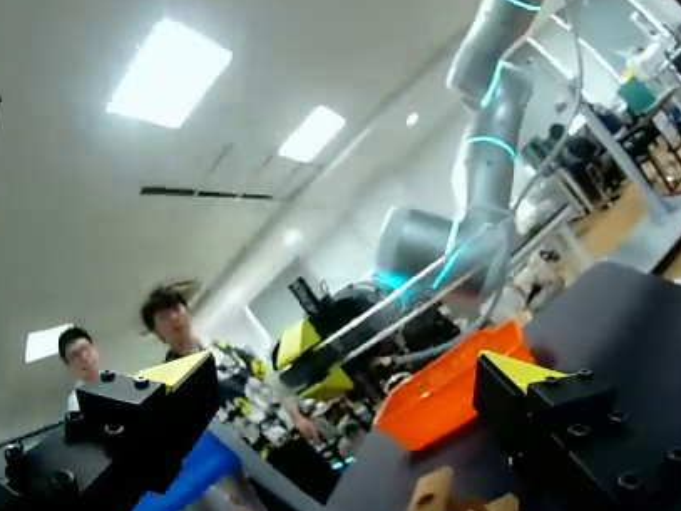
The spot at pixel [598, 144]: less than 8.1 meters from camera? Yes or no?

yes

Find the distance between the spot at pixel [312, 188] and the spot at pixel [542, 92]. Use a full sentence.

The spot at pixel [312, 188] and the spot at pixel [542, 92] sit about 3.88 meters from each other.

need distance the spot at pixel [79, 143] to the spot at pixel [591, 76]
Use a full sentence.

Going straight from the spot at pixel [79, 143] to the spot at pixel [591, 76] covers 6.41 meters.

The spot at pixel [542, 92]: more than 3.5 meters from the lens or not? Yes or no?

yes

